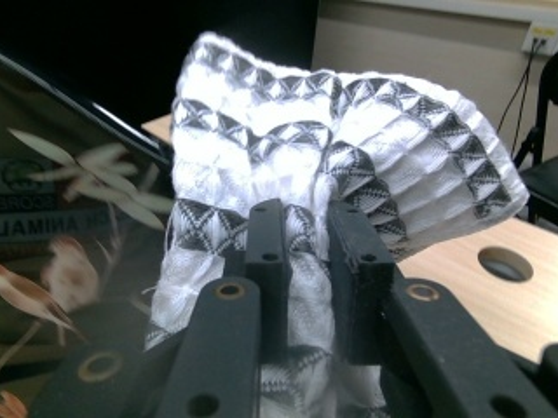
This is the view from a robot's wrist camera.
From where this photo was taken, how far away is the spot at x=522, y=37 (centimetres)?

Approx. 122.8 cm.

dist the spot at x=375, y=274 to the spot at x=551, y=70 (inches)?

Approx. 39.3 in.

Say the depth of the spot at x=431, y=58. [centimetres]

Approx. 143.9 cm.

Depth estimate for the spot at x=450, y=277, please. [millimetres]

Approx. 367 mm.

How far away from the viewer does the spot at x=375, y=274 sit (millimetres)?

Approx. 75 mm.

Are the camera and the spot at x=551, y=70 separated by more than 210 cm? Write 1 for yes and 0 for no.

0

